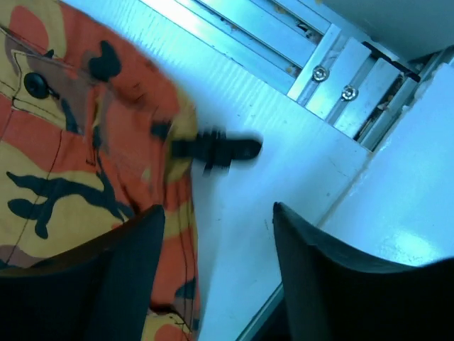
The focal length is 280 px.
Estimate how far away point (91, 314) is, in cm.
7.1
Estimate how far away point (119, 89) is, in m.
0.202
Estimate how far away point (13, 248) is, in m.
0.235
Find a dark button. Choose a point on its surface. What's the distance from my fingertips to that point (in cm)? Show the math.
Where the fingertips would meet: at (218, 209), depth ~ 14.9 cm
Dark button: at (35, 85), depth ~ 20.4 cm
Forward = object depth - fingertip depth = 20.4 - 14.9 = 5.5 cm
Right of the fingertips ~ -13.7 cm
Down from the fingertips ~ -8.3 cm
Straight-line distance = sqrt(forward**2 + right**2 + down**2) = sqrt(5.5**2 + (-13.7)**2 + (-8.3)**2) = 16.9 cm
